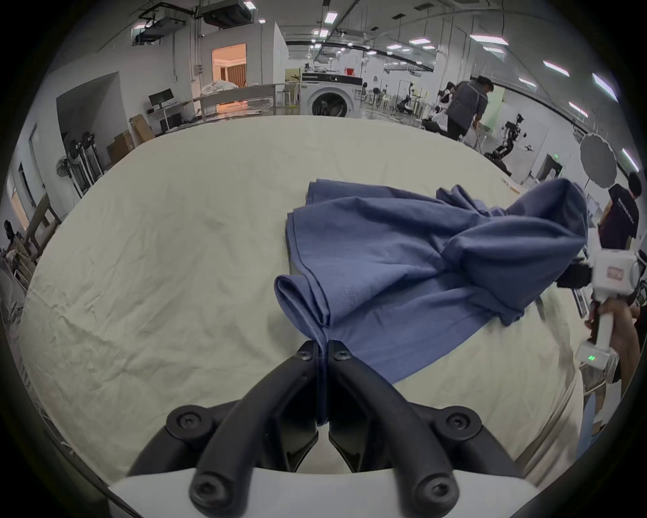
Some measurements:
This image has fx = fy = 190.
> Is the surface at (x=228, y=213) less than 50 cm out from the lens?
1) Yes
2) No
1
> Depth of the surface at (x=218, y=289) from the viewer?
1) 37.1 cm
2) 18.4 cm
2
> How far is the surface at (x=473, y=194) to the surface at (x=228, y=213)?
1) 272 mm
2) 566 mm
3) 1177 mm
2
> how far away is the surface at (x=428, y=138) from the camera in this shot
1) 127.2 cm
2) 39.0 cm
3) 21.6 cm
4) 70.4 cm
4
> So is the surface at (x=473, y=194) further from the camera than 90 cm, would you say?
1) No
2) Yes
1
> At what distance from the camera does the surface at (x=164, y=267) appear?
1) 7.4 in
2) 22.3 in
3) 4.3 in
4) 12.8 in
1
